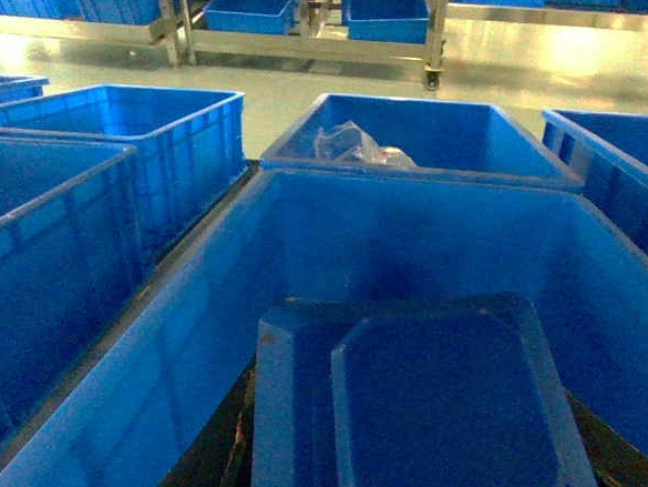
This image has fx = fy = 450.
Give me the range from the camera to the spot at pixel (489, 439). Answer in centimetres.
5.9
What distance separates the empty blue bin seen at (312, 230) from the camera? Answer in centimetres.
48.7
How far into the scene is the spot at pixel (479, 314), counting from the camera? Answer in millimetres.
68
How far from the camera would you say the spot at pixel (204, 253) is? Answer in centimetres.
30.3
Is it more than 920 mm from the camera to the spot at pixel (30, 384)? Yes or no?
No.
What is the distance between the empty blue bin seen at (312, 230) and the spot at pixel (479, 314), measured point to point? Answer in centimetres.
42.1
